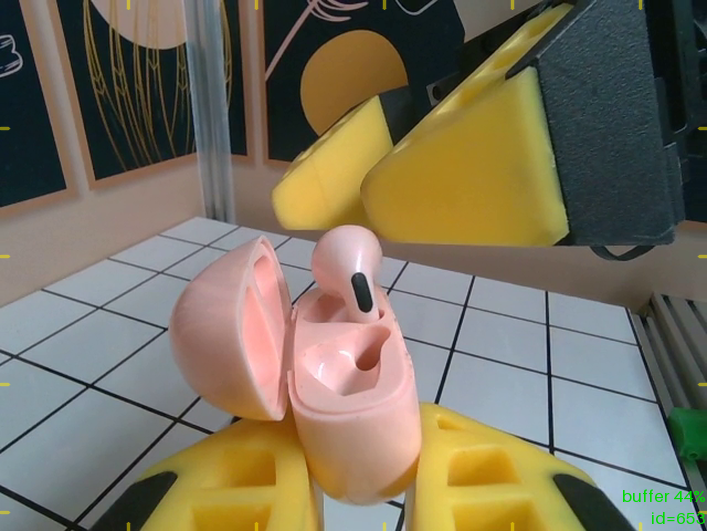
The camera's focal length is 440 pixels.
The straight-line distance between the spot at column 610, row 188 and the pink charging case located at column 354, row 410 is 2.7 inches.
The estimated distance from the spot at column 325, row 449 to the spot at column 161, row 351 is 17.0 inches.
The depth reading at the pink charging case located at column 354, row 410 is 2.5 inches.
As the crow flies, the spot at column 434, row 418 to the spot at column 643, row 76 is 3.1 inches.
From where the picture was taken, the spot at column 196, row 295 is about 2.8 inches away.
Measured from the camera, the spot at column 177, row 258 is 25.2 inches away.
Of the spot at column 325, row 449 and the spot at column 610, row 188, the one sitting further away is the spot at column 610, row 188.
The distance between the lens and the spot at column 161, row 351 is 17.7 inches.
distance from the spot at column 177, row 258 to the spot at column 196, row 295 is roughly 24.1 inches
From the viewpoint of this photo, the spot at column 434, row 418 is 3.2 inches away.
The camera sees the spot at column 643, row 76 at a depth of 3.4 inches.
